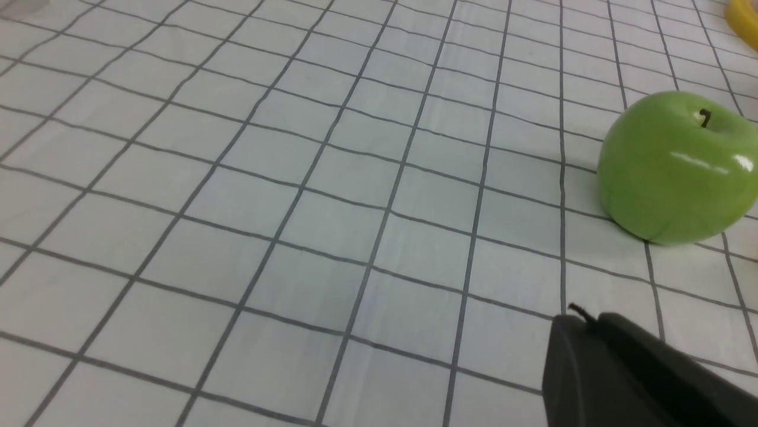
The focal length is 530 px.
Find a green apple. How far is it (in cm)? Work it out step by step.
Position in the image: (677, 171)
Edges: (677, 91), (677, 243)
Size in pixels = 243 − 91 = 152 px
Real size ≈ 8.0 cm
Depth = focal length × real size / size in pixels = 530 × 8.0 / 152 = 27.9 cm
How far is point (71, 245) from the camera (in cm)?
23.5
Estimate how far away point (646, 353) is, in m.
0.097
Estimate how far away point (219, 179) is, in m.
0.275
